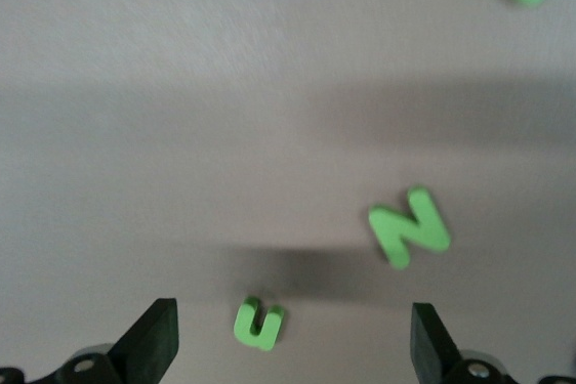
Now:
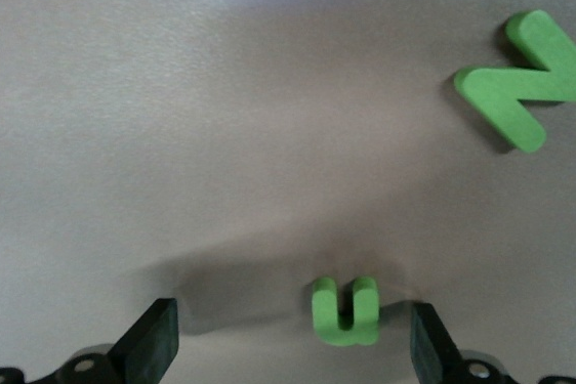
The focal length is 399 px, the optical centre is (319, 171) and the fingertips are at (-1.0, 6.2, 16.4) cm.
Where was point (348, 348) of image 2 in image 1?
[252, 348]
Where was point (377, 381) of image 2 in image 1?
[263, 377]
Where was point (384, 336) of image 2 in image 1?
[277, 348]
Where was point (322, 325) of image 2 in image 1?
[240, 327]
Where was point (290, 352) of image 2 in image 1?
[212, 339]
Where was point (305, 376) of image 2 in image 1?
[217, 357]
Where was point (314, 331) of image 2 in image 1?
[233, 329]
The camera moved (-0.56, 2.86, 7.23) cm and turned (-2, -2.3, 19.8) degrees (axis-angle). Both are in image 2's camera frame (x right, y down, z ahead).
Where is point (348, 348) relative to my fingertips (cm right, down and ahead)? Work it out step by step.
Same point in image 1: (252, 348)
Lens distortion: small
Without the rotation = (252, 348) rotated by (2, 2.3, -19.8) degrees = (329, 341)
Disparity in x = 329 - 348 = -19 px
Pixels from centre = 329 - 319 = 10 px
Depth = (focal length * move right - pixels from centre * move ahead) / disparity = (399 * (-0.56) - 10 * 7.23) / (-19) = (-223.44 - 72.3) / (-19) = -295.74 / (-19) = 15.6 cm
Right of the camera = (x - centre x) * depth / focal length = (348 - 319) * 15.6 / 399 = 1.1 cm
Down from the camera = (y - centre y) * depth / focal length = (348 - 171) * 15.6 / 399 = 6.9 cm
From the fingertips = (right, down, depth) - fingertips = (1.1, 6.9, 15.6) - (-1.0, 6.2, 16.4) = (2.1, 0.7, -0.8) cm
Would the fingertips close on that exact spot? maybe
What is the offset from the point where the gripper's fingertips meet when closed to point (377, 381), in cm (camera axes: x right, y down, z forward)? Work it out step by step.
Same point in image 1: (263, 377)
Lens distortion: small
Without the rotation = (263, 377) rotated by (2, 2.3, -19.8) degrees = (349, 364)
Disparity in x = 349 - 377 = -28 px
Pixels from centre = 349 - 319 = 30 px
Depth = (focal length * move right - pixels from centre * move ahead) / disparity = (399 * (-0.56) - 30 * 7.23) / (-28) = (-223.44 - 216.9) / (-28) = -440.34 / (-28) = 15.7 cm
Right of the camera = (x - centre x) * depth / focal length = (377 - 319) * 15.7 / 399 = 2.3 cm
Down from the camera = (y - centre y) * depth / focal length = (381 - 171) * 15.7 / 399 = 8.3 cm
From the fingertips = (right, down, depth) - fingertips = (2.3, 8.3, 15.7) - (-1.0, 6.2, 16.4) = (3.3, 2.1, -0.7) cm
Would the fingertips close on that exact spot? no
